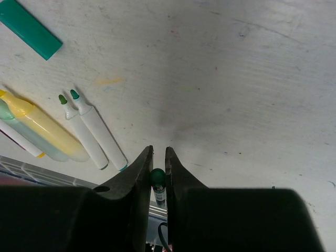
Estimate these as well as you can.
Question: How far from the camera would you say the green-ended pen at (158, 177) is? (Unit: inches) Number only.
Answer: 4.8

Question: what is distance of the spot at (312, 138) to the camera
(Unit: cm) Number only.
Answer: 13.0

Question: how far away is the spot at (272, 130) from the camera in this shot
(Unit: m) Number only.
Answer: 0.133

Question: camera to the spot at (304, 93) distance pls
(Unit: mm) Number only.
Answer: 106

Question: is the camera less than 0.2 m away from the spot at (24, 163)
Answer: nope

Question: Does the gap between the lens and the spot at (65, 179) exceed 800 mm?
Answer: nope

